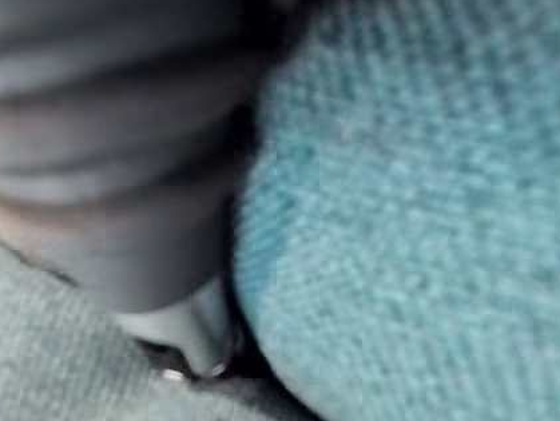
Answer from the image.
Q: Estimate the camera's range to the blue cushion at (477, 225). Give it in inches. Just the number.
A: 2.0
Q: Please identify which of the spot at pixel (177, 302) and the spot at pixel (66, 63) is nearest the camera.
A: spot at pixel (66, 63)
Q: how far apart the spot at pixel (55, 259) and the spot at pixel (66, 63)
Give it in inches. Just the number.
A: 1.2
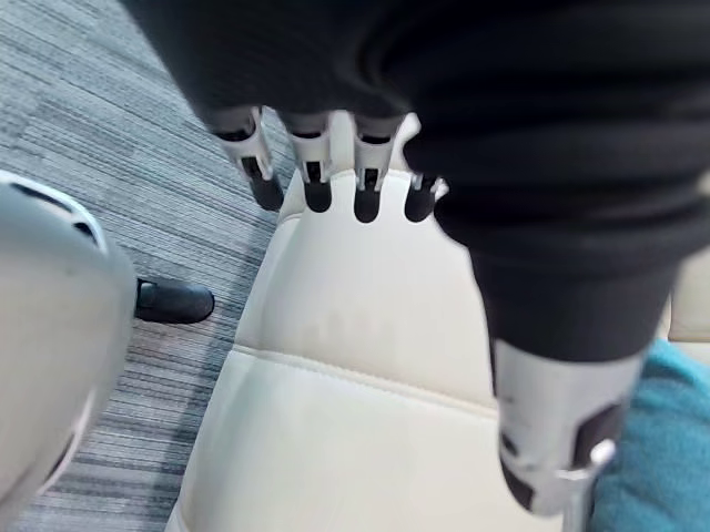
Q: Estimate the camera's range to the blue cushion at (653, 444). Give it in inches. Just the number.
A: 10.6
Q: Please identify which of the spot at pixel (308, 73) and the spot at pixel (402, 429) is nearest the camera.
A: spot at pixel (308, 73)
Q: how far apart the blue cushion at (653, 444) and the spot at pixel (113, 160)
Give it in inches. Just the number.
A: 28.5
